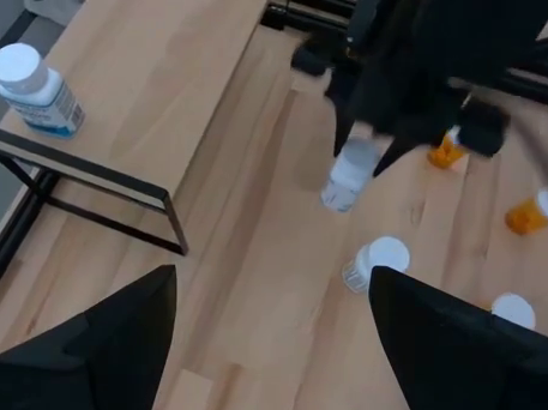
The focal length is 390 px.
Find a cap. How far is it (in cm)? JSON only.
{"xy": [17, 65], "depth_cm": 31.1}
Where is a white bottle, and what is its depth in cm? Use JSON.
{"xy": [35, 91], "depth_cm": 32.3}
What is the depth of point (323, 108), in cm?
58.0
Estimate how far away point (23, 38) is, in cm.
169.8
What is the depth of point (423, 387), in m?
0.082
